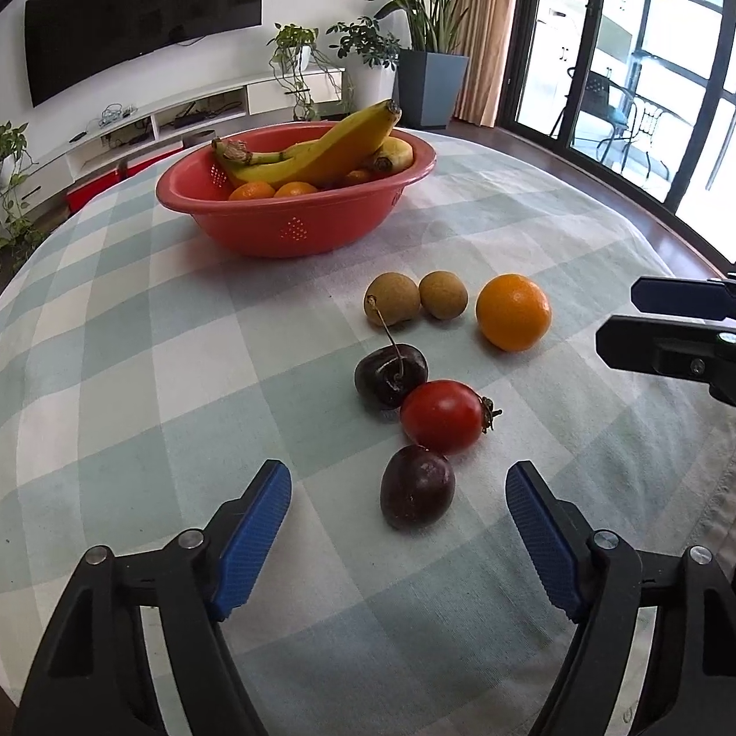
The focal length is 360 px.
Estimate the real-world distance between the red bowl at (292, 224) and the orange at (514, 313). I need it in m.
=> approximately 0.124 m
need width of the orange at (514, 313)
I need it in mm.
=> approximately 38 mm
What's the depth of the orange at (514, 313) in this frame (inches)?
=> approximately 6.4 in
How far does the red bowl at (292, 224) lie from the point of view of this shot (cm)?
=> approximately 17.8 cm
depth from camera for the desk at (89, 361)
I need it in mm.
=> approximately 157 mm
